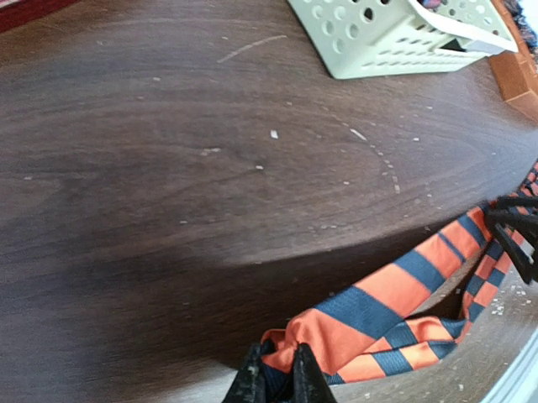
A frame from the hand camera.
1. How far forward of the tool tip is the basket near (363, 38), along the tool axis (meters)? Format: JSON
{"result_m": 0.098}
